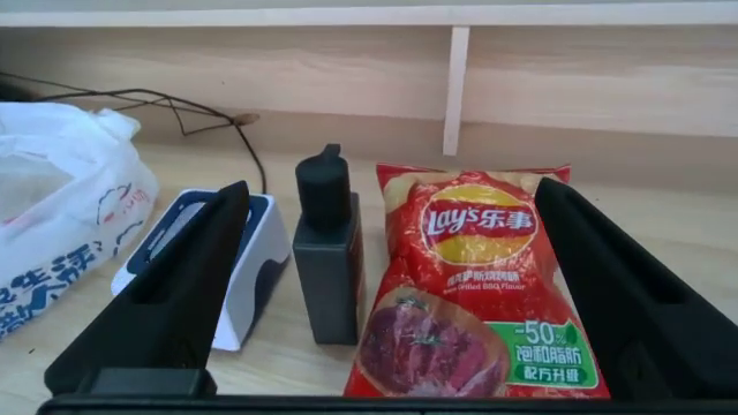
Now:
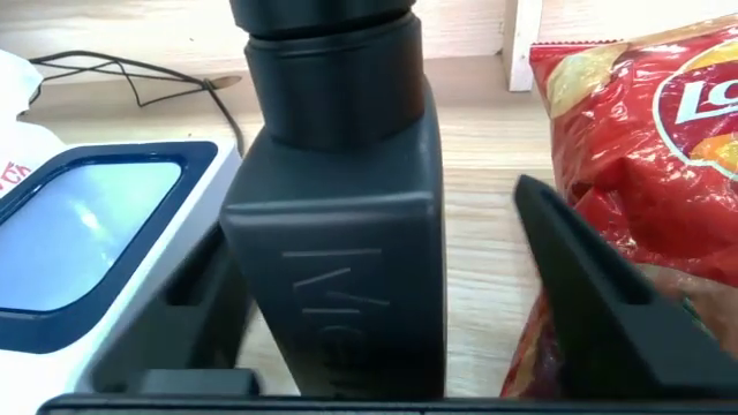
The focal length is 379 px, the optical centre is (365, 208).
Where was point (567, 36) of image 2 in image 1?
[491, 112]
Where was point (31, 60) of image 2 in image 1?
[92, 84]
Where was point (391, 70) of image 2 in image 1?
[342, 211]
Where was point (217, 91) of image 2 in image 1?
[242, 127]
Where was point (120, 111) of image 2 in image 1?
[169, 137]
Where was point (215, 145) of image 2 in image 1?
[267, 200]
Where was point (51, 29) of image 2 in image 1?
[113, 65]
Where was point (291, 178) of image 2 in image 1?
[312, 238]
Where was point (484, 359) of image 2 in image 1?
hidden
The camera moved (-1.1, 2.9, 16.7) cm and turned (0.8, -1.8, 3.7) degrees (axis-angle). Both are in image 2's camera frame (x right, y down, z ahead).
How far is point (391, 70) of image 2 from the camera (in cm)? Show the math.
Same point in image 1: (342, 211)
Lens distortion: small
Without the rotation = (342, 211) rotated by (-0.8, 1.8, -3.7) degrees = (354, 217)
Parallax in y = 217 − 70 = 147 px
Pixels from centre = 217 − 208 = 9 px
Depth = (focal length × move down − pixels from centre × move ahead) / parallax = (379 × 2.9 − 9 × 16.7) / 147 = (1099.1 − 150.3) / 147 = 948.8 / 147 = 6.5 cm
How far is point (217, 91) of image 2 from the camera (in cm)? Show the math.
Same point in image 1: (242, 127)
Lens distortion: small
Without the rotation = (242, 127) rotated by (-0.8, 1.8, -3.7) degrees = (251, 141)
Parallax in y = 141 − 91 = 50 px
Pixels from centre = 141 − 208 = -67 px
Depth = (focal length × move down − pixels from centre × move ahead) / parallax = (379 × 2.9 − (-67) × 16.7) / 50 = (1099.1 − (-1118.9)) / 50 = 2218 / 50 = 44.4 cm
